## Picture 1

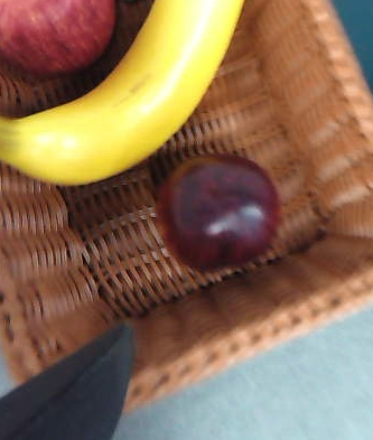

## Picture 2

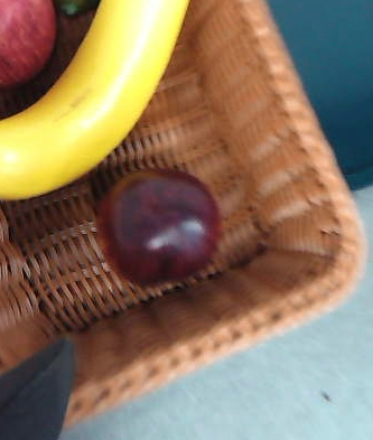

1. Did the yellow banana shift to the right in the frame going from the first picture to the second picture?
no
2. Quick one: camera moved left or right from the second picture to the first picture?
left
